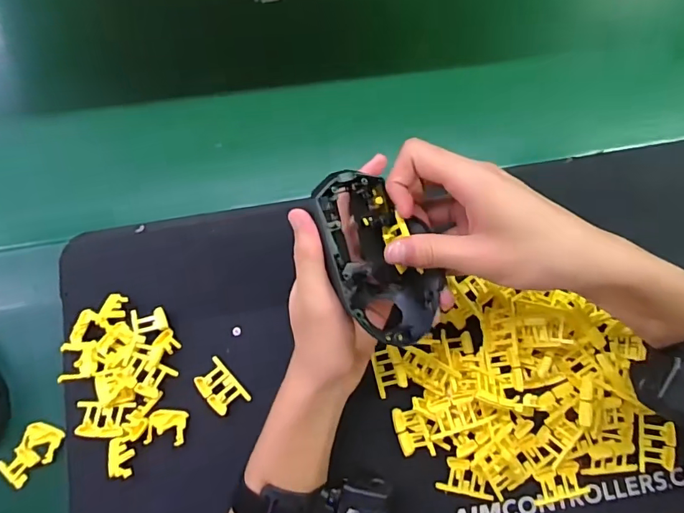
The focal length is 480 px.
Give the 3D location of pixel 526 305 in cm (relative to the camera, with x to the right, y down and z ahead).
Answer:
(15.1, 4.0, 37.9)

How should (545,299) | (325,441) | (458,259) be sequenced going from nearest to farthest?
1. (458,259)
2. (325,441)
3. (545,299)

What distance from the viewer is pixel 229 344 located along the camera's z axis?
406 mm

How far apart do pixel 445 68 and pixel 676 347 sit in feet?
1.723

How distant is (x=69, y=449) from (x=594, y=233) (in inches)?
16.40

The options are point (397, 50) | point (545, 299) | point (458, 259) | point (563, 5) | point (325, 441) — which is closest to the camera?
point (458, 259)

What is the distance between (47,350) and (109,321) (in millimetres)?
62

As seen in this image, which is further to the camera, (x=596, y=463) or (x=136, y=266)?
(x=136, y=266)

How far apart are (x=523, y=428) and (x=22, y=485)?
1.292 ft

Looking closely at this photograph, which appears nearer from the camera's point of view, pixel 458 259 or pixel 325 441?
pixel 458 259

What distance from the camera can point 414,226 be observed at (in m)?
0.318

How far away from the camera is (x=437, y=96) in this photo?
2.356 feet

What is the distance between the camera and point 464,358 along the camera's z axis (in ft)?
1.221

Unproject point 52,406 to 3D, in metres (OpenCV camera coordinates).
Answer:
(-0.232, 0.121, 0.409)

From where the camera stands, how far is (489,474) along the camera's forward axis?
34.9cm

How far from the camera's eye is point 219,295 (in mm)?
415

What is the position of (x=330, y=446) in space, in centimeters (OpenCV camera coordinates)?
(-0.8, 13.6, 34.5)

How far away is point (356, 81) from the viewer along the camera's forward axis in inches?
29.46

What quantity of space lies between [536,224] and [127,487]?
0.355 metres

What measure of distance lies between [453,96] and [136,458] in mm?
608

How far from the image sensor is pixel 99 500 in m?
0.382

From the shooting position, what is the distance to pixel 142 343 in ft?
1.310

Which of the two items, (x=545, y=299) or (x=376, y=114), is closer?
(x=545, y=299)
